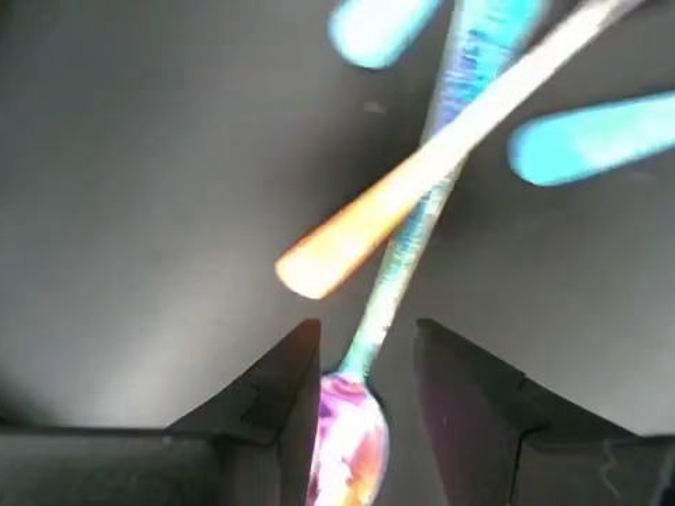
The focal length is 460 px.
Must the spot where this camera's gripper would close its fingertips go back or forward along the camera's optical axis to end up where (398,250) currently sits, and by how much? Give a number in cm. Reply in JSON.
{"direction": "forward", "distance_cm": 3.2}

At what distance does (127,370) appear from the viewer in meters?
0.17

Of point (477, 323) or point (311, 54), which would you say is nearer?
point (311, 54)

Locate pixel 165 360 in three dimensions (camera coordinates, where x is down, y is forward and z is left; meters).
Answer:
(0.040, 0.166, 0.064)

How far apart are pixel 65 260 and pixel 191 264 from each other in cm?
4.7

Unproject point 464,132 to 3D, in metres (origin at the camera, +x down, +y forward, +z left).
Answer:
(-0.033, 0.127, -0.035)

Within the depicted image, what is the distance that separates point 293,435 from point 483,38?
106mm

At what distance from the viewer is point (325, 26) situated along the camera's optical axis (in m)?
0.12

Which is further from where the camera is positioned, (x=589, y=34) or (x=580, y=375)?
(x=580, y=375)

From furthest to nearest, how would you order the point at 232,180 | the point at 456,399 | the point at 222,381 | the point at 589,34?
the point at 222,381 → the point at 232,180 → the point at 589,34 → the point at 456,399

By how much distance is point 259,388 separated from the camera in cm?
6.8

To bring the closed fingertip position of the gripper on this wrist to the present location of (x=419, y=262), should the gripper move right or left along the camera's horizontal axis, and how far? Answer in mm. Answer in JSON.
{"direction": "right", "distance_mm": 19}

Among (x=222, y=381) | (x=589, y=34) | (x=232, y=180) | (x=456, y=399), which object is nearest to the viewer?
(x=456, y=399)

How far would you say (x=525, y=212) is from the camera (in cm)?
13.6

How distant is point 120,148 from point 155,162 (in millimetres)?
12

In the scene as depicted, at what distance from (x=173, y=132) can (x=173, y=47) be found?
2.4 centimetres

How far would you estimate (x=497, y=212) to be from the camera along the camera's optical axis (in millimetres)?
137

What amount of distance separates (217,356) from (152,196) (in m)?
0.06

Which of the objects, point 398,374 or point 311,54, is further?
point 398,374

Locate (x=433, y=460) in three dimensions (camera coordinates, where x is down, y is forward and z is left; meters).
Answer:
(0.078, 0.171, -0.036)

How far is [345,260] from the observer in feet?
0.46

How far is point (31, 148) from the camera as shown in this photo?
0.14 m

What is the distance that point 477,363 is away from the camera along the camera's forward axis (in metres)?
0.08

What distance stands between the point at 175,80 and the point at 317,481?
13.8 cm

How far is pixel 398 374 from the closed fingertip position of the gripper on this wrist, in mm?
57

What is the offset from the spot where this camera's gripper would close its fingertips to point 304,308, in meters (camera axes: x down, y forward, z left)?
(-0.002, 0.043, 0.018)

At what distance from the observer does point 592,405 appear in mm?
156
